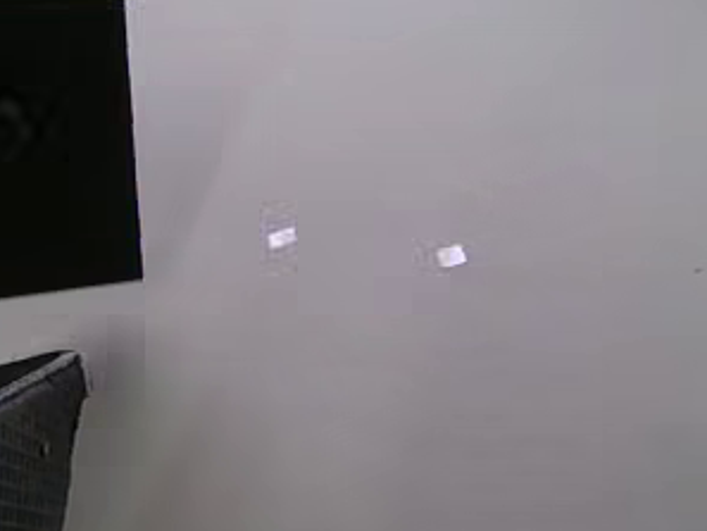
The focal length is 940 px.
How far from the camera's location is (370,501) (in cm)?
13.9

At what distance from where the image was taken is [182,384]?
16.6 centimetres

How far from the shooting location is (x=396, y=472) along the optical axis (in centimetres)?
14.2

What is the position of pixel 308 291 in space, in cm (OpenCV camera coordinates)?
(-0.9, 0.5, 17.4)

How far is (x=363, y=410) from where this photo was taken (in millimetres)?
152

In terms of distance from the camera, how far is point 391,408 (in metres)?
0.151

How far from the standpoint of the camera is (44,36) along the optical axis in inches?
5.00

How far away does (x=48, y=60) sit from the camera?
0.129m

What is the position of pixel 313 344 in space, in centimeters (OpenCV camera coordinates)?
(-0.7, 1.4, 16.5)

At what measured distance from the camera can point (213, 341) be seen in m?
0.171

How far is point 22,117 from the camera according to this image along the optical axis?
0.425ft
